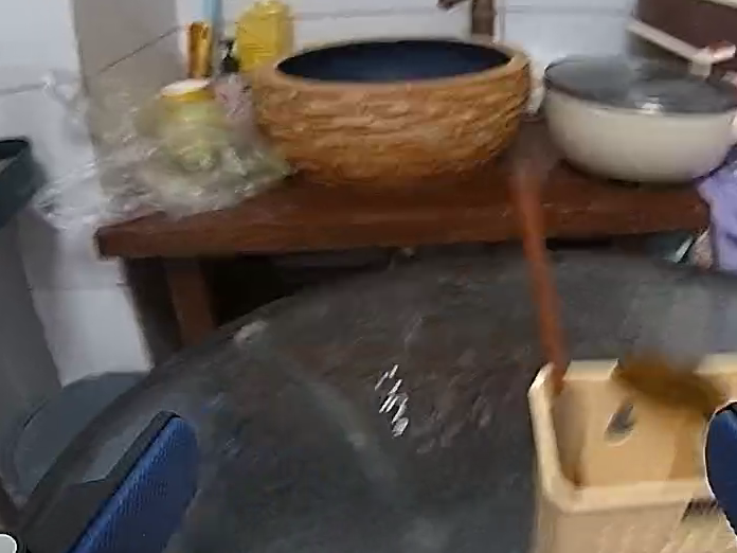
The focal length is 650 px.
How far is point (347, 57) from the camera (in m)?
1.013
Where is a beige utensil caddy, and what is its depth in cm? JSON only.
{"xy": [652, 549], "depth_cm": 21.0}
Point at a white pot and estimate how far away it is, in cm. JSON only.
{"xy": [636, 136], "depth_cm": 76.9}
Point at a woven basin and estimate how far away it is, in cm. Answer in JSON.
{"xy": [393, 109], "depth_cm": 73.4}
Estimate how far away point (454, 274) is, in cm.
64.1
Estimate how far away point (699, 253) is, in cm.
81.6
